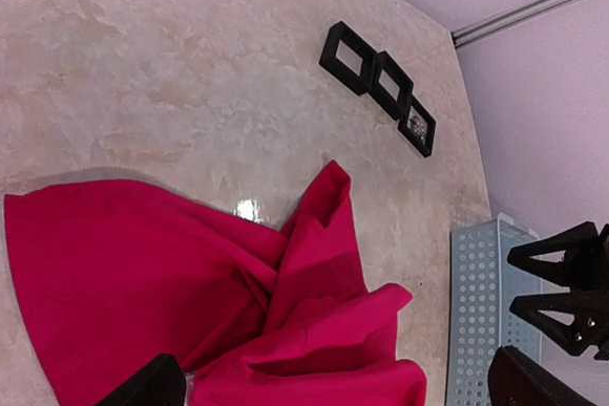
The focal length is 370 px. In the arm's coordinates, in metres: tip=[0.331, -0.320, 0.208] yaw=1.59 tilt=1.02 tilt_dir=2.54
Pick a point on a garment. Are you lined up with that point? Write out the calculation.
Garment: pixel (132, 273)
Spot straight below the gripper: (143, 324)
Gap right in the picture ≈ -0.011 m
Gap up in the picture ≈ 0.036 m
Picture right, in the arm's axes = (cos(yaw), sin(yaw)) = (cos(1.59), sin(1.59)) = (-0.019, 1.000)
Picture up, in the arm's axes = (-sin(yaw), cos(yaw)) = (-1.000, -0.019)
Move = gap right · picture right + gap up · picture up = -0.011 · (-0.019, 1.000) + 0.036 · (-1.000, -0.019) = (-0.036, -0.012) m
Goal = tip + move = (0.331, -0.320) + (-0.036, -0.012) = (0.295, -0.332) m
Length of the move = √((-0.036)² + (-0.012)²) = 0.038 m
Lined up (within 0.02 m)? 0.038 ≥ 0.02, so no
